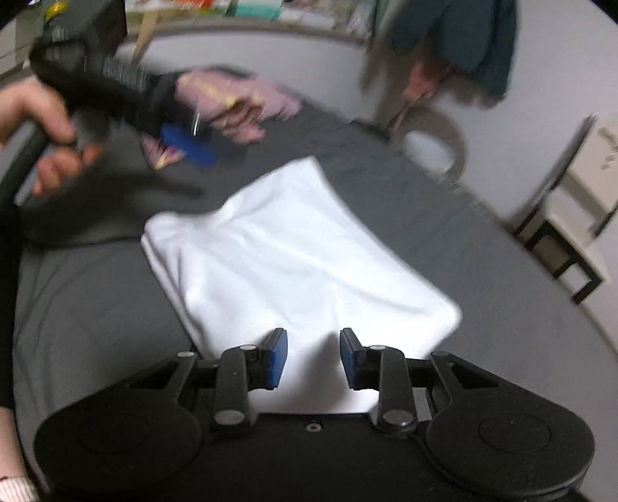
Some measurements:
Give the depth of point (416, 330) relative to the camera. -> 18.1 cm
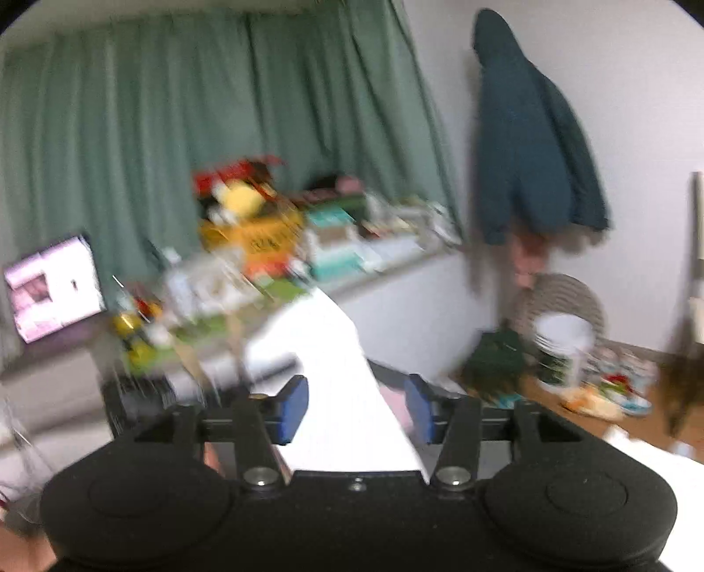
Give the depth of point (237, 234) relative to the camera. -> 104.9 cm
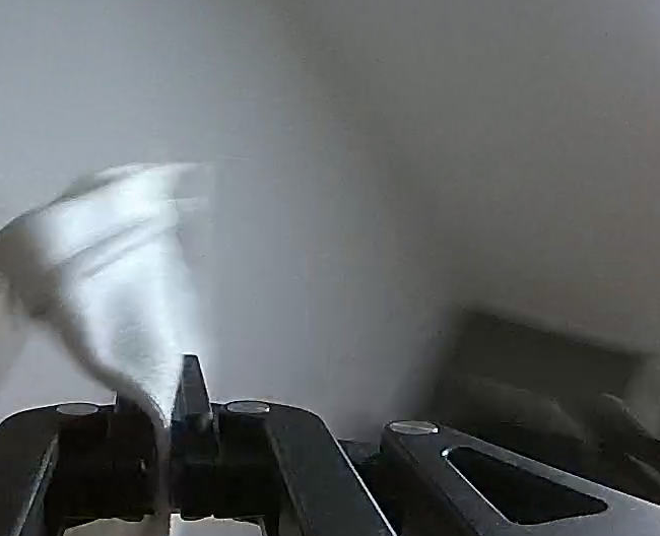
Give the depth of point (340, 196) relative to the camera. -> 259.3 cm
